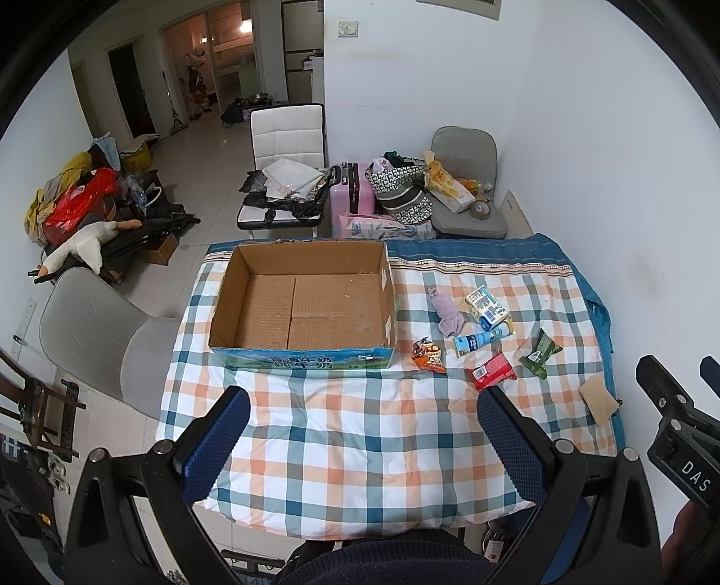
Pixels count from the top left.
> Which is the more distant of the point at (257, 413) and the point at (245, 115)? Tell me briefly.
The point at (245, 115), I'd say.
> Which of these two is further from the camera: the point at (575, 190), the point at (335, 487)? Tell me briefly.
the point at (575, 190)
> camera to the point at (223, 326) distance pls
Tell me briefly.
Depth: 49.4 centimeters.
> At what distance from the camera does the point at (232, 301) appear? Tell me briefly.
54.4 centimeters from the camera.
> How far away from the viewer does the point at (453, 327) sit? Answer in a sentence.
The point at (453, 327) sits about 57.5 centimeters away.
